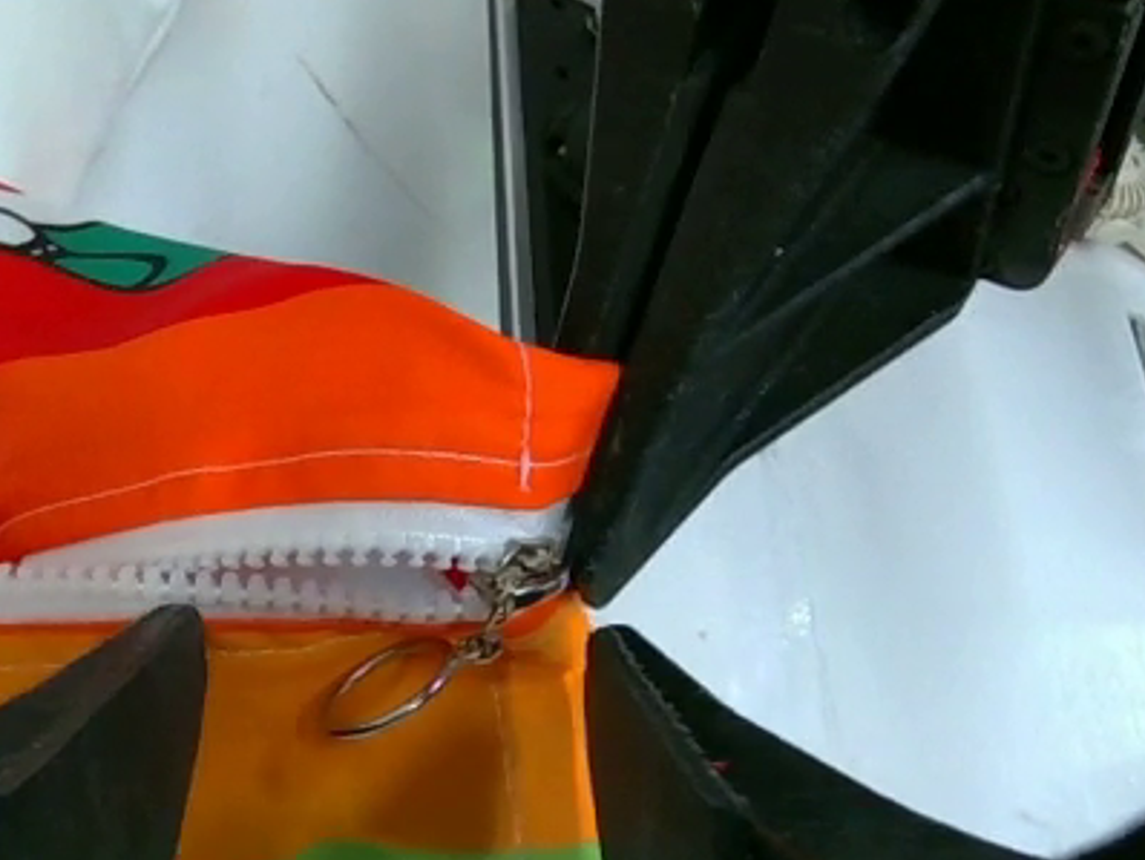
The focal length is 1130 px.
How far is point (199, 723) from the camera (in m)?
0.15
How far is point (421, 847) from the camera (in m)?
0.15
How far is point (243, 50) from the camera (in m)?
0.41
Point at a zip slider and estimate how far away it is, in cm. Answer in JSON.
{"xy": [527, 579], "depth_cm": 14.8}
